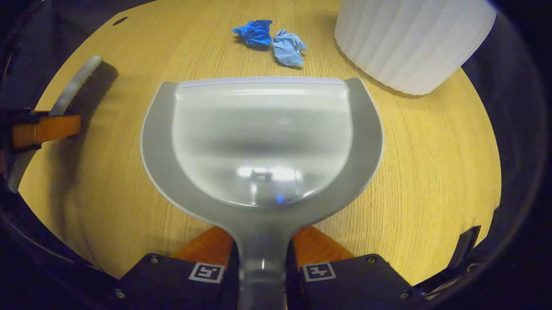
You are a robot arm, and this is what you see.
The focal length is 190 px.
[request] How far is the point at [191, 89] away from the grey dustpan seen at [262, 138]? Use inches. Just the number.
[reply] 3.7
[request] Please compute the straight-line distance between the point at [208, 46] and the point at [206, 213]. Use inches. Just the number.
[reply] 9.1
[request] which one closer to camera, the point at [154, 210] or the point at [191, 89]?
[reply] point at [154, 210]
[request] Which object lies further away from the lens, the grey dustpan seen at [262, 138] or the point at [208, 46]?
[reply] point at [208, 46]
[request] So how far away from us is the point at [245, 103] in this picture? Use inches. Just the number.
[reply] 6.7
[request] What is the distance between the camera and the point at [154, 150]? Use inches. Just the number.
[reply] 5.2
